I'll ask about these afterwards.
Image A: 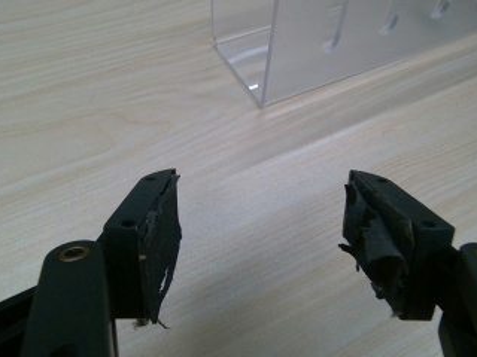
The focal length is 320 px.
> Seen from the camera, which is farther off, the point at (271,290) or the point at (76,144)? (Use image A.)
the point at (76,144)
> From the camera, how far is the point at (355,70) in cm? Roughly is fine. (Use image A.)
20cm
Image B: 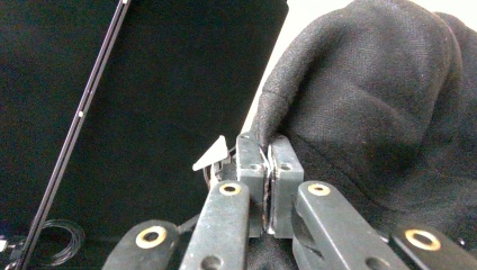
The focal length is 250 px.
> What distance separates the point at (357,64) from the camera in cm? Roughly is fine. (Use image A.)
20cm
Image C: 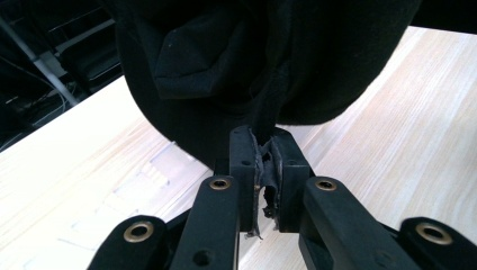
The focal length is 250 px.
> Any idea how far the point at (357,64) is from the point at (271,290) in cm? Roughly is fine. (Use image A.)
15cm
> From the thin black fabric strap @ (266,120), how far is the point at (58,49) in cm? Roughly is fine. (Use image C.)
130cm
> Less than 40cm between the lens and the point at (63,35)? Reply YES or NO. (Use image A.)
YES
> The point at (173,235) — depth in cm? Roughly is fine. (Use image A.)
9cm
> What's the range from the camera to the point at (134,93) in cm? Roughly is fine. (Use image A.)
20cm
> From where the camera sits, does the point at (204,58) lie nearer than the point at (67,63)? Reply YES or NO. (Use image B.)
NO
